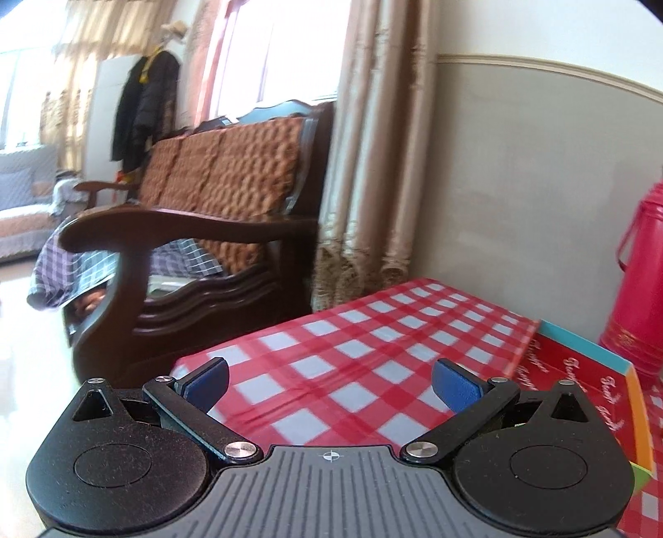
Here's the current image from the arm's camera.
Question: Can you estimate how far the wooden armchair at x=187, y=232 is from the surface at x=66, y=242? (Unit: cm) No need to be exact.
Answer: around 23 centimetres

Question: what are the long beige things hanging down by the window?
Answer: They're curtains.

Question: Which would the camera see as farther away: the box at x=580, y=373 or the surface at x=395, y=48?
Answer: the surface at x=395, y=48

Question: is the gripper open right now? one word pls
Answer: Yes

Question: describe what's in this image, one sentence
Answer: A black and grey gripper is held in front of a table with a red and white checked cloth, with a colourful open box on the right and a dark wooden sofa, curtains and hanging jackets in a bright living room behind.

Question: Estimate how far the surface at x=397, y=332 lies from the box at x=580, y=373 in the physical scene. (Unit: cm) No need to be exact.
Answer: around 28 centimetres

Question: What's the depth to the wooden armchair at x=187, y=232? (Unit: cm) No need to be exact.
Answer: around 52 centimetres

